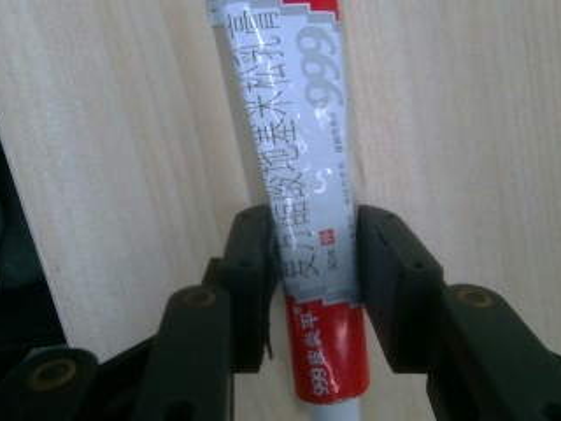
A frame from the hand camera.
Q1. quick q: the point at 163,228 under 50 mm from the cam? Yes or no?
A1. no

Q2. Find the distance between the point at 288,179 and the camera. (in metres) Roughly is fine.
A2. Looks like 0.08 m.

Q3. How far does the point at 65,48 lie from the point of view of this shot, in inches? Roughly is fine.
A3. 4 in.

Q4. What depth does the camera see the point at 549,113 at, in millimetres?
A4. Looks like 112 mm.

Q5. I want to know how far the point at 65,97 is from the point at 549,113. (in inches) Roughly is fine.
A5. About 5 in.

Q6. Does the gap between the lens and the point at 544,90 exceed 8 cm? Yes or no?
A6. yes

